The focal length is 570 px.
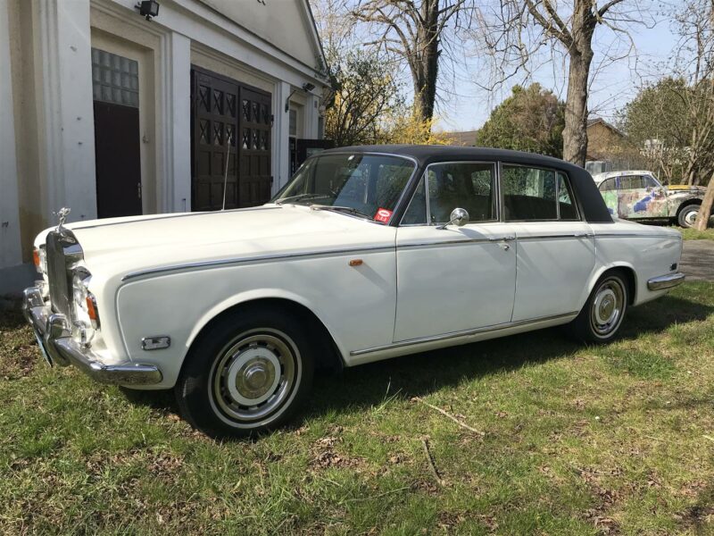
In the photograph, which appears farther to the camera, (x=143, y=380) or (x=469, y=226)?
(x=469, y=226)

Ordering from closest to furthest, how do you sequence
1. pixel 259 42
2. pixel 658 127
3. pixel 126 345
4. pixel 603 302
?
pixel 126 345, pixel 603 302, pixel 259 42, pixel 658 127

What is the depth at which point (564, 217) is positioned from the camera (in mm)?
4719

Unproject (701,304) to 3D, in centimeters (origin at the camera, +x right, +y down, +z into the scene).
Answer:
(405, 42, 674)

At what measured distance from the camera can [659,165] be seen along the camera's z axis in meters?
24.7

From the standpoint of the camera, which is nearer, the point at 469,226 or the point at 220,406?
the point at 220,406

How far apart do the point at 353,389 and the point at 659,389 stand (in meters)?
2.27

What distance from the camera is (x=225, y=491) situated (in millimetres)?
2713

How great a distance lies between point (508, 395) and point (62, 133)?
197 inches

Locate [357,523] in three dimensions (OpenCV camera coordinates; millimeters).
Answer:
(2, 1142, 2561)

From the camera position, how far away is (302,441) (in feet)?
10.6

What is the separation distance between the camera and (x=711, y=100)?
60.1ft

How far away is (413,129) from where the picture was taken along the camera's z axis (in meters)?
16.8

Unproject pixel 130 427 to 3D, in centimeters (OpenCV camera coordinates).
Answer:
(-127, 89, 321)

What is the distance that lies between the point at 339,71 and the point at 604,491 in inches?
553

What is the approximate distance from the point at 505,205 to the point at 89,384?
10.3ft

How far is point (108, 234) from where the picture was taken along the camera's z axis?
10.8 feet

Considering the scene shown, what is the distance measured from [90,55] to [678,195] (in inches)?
610

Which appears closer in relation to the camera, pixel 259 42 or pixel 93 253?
pixel 93 253

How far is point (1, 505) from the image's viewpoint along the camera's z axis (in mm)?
2506

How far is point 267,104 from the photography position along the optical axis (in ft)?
37.3

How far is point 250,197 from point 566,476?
9013 mm

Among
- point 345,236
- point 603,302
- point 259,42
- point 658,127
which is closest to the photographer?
point 345,236
